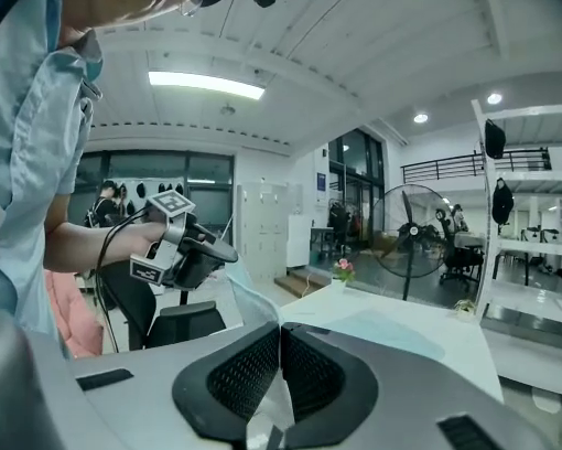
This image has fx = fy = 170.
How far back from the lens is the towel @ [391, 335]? roughly 0.38 metres
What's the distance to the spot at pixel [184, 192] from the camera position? roughly 2.98 metres
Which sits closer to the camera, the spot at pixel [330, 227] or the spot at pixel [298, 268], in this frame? the spot at pixel [298, 268]
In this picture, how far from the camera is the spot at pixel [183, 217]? roughly 0.25 metres
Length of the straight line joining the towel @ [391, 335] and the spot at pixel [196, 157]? roughly 3.80 metres
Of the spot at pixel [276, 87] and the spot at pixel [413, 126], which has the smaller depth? the spot at pixel [276, 87]
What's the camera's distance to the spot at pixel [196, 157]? roughly 3.09 metres
